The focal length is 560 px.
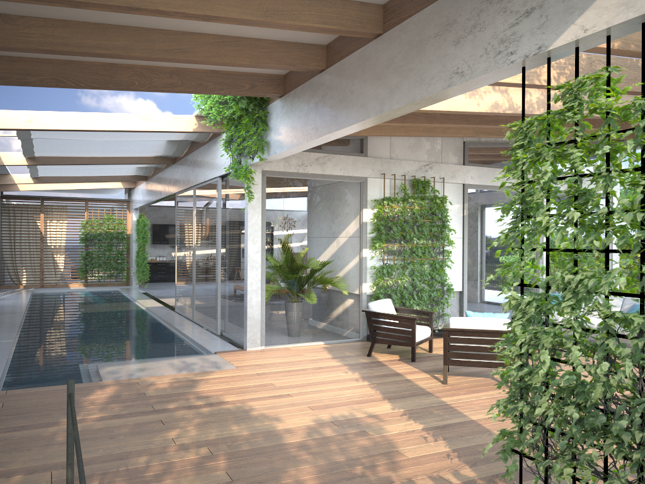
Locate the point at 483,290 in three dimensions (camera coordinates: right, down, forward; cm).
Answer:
(294, 88, 1019)

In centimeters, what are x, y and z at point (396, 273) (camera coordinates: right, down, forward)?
(124, 53, 934)

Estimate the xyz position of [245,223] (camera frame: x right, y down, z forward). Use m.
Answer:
(-1.14, -0.28, 8.27)

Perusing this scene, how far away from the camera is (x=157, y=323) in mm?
11384

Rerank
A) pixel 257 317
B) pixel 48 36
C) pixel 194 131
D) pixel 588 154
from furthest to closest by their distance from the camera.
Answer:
pixel 194 131 > pixel 257 317 > pixel 48 36 > pixel 588 154

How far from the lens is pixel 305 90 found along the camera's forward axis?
6.34m

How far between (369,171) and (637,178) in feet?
20.8

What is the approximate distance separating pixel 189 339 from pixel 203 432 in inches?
197

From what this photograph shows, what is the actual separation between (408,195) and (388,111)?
4.52 m

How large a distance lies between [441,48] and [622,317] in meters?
2.30

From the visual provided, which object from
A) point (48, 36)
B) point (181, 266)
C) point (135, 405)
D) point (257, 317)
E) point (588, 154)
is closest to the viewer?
point (588, 154)

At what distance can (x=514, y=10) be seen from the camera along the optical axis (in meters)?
3.48

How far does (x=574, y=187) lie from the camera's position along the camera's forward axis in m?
3.14

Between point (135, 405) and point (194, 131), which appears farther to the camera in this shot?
point (194, 131)

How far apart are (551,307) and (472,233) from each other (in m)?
6.82

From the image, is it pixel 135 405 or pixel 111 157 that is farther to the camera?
pixel 111 157

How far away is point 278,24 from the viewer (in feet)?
14.8

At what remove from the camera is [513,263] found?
3.56m

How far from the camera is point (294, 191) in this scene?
8549mm

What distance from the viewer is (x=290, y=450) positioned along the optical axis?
4.26 m

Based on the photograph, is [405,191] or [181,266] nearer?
[405,191]

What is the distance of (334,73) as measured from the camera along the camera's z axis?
18.6 ft

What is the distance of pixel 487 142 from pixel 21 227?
1617 centimetres
